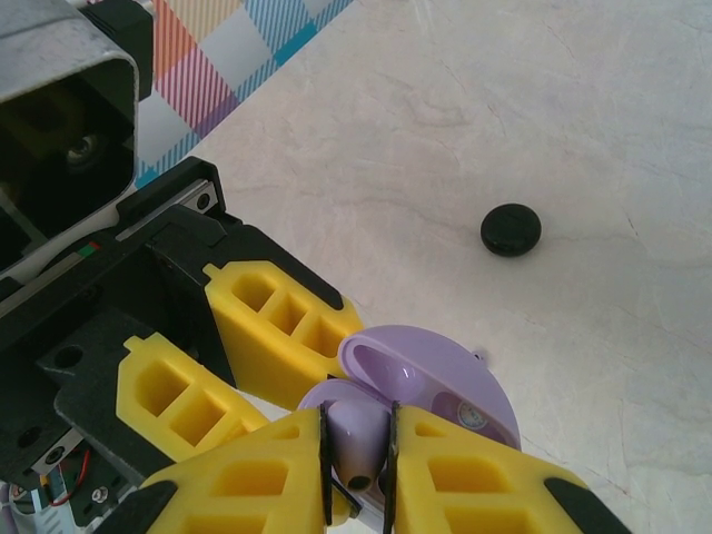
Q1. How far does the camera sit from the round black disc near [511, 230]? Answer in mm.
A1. 368 mm.

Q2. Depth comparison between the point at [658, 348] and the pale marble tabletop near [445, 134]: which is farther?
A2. The pale marble tabletop near [445, 134].

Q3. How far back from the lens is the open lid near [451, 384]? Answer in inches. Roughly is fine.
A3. 4 in.

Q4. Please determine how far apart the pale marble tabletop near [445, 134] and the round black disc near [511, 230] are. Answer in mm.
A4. 154 mm.

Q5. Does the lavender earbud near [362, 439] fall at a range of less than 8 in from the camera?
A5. Yes.

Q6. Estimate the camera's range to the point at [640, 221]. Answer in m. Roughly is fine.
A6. 0.35 m.

